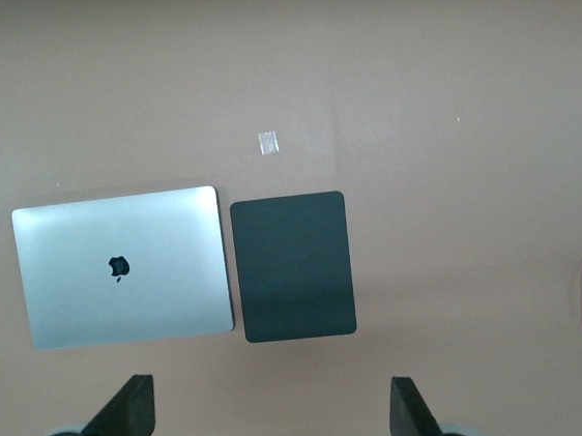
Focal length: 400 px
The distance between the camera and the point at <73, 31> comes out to 578 millimeters.
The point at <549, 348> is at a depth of 556 millimeters.
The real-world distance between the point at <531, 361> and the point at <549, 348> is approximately 31 millimeters.
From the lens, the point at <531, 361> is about 558 millimeters away.
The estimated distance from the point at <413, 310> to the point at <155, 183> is 411 millimeters.
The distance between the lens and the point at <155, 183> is 581 millimeters.
